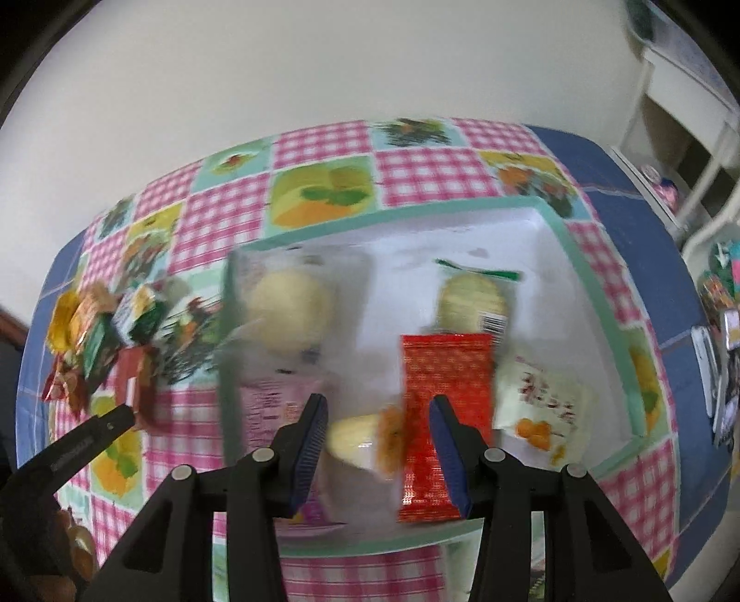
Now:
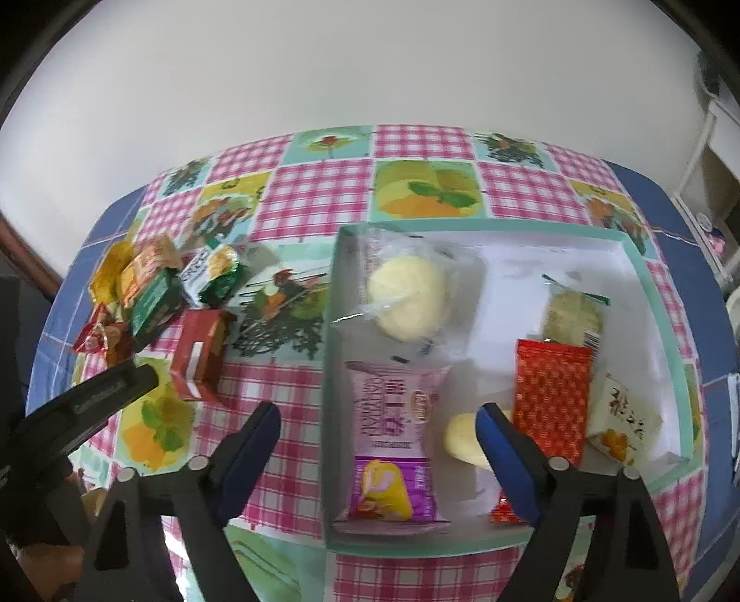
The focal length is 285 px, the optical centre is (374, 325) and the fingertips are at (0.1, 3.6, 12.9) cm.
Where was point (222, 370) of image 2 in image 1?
[155, 399]
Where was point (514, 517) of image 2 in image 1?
[423, 516]
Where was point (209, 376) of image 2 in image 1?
[142, 407]
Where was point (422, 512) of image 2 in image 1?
[313, 515]
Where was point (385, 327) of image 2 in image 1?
[264, 344]
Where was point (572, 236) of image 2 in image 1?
[475, 211]
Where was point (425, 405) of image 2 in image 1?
[296, 415]
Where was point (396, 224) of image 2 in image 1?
[284, 237]
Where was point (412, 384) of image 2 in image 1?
[288, 395]
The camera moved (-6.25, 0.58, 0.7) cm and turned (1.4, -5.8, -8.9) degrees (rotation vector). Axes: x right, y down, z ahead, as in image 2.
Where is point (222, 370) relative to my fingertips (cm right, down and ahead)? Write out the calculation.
In image 1: (155, 399)
Lens distortion: too large to triangulate
Depth: about 20.8 cm
Right of the camera: about -12.5 cm
Down from the camera: about 3.7 cm
From the fingertips = (right, down, depth) - fingertips = (-12.5, 3.7, 20.8) - (0.1, 3.6, 12.9) = (-12.6, 0.1, 7.9) cm
Between the fingers? no
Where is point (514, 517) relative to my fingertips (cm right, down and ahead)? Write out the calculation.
In image 1: (423, 516)
Lens distortion: too large to triangulate
Depth: about 13.0 cm
Right of the camera: about 8.6 cm
Down from the camera: about 11.8 cm
From the fingertips = (right, down, depth) - fingertips = (8.6, 11.8, 13.0) - (0.1, 3.6, 12.9) = (8.5, 8.2, 0.1) cm
Between the fingers? no
